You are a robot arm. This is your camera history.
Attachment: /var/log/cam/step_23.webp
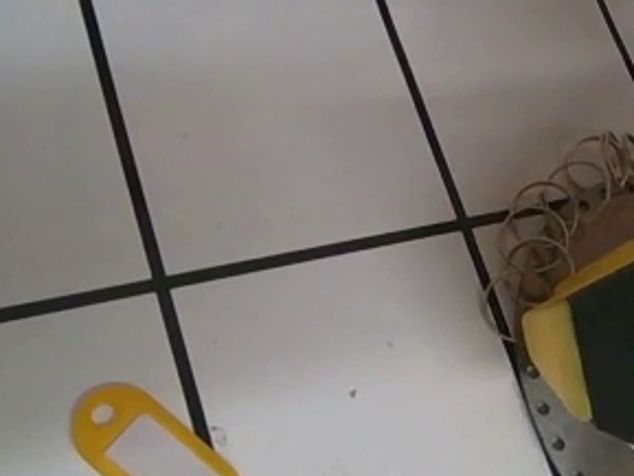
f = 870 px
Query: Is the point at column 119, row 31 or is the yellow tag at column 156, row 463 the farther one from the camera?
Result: The point at column 119, row 31 sits farther back.
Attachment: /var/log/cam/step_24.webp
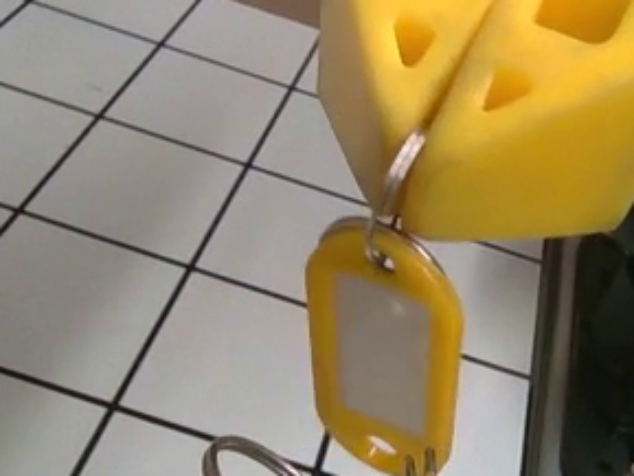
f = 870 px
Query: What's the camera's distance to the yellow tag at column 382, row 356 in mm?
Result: Around 115 millimetres.
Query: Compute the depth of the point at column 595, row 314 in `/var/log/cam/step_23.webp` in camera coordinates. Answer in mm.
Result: 214 millimetres from the camera.
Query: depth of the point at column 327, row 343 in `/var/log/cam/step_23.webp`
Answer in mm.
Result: Looks like 251 millimetres.
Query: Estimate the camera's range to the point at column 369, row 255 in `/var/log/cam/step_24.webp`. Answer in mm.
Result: Estimated at 106 millimetres.
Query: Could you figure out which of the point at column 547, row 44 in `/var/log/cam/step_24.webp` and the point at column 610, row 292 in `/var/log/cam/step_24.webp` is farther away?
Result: Farther: the point at column 610, row 292 in `/var/log/cam/step_24.webp`
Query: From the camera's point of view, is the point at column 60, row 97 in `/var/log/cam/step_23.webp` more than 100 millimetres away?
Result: Yes
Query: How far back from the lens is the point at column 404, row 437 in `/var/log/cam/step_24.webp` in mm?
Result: It's roughly 122 millimetres from the lens.
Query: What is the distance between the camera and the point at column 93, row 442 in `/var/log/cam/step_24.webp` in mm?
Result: 400 millimetres, roughly.
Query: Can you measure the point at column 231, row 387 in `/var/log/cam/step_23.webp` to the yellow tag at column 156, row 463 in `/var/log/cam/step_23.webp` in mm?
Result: Roughly 28 millimetres in a straight line.
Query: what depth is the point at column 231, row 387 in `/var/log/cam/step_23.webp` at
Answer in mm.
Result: That's 238 millimetres.
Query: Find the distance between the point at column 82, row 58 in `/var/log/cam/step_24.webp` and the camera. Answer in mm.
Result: 614 millimetres or so.
